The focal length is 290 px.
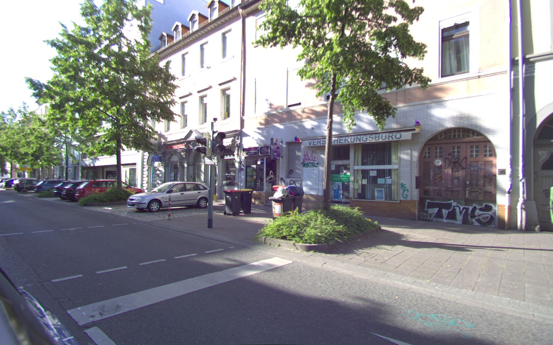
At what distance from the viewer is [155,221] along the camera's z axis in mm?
10867

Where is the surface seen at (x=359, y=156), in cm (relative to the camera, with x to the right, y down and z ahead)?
(389, -66, 1275)

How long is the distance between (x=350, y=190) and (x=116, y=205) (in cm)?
1325

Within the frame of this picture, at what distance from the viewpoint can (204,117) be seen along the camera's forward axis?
879 inches

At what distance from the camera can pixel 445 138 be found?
1075 centimetres

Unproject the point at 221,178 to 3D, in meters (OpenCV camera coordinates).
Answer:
(-3.51, 0.45, 19.66)

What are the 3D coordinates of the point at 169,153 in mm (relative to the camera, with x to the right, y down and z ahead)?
(-8462, -1478, 23732)

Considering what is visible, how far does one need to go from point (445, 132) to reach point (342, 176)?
176 inches

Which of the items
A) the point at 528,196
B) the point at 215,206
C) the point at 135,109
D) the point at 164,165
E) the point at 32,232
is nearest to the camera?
the point at 32,232

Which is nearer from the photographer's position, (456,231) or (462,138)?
(456,231)

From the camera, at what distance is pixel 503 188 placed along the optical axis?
937cm

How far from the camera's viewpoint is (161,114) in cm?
1559

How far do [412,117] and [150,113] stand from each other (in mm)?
12885

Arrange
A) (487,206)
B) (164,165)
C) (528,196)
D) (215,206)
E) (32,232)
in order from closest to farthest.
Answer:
(32,232) < (528,196) < (487,206) < (215,206) < (164,165)

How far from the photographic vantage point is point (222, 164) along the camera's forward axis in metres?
19.8

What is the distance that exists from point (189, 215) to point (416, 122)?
10.1m

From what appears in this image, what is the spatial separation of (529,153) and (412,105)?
3905 millimetres

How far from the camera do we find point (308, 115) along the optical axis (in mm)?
14524

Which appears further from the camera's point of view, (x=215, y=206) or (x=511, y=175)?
(x=215, y=206)

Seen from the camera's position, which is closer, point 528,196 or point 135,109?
point 528,196

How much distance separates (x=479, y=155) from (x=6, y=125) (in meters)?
63.9

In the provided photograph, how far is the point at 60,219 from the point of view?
36.9 feet

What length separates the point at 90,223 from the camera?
34.3ft
